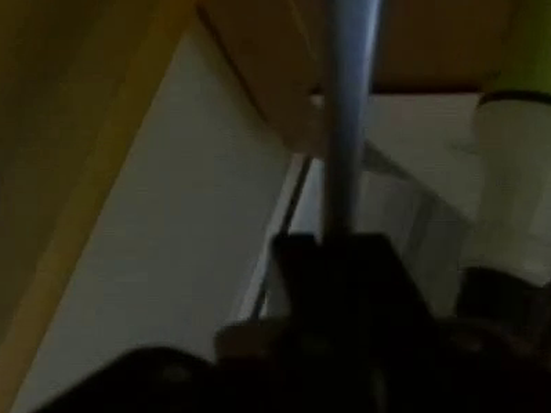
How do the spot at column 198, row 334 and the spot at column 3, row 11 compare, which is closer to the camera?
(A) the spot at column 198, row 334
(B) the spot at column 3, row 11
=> B
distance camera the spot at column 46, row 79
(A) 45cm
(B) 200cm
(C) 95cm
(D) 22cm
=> A
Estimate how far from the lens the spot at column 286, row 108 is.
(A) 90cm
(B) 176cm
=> A
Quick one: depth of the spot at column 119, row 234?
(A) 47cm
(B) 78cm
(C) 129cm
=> B
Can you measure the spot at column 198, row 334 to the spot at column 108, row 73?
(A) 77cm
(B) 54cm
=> B
